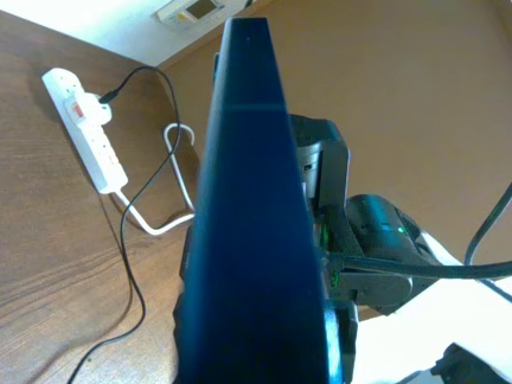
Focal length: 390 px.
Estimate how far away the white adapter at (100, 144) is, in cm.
61.8
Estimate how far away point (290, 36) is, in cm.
94.5
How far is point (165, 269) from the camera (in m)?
0.670
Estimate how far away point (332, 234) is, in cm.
25.9
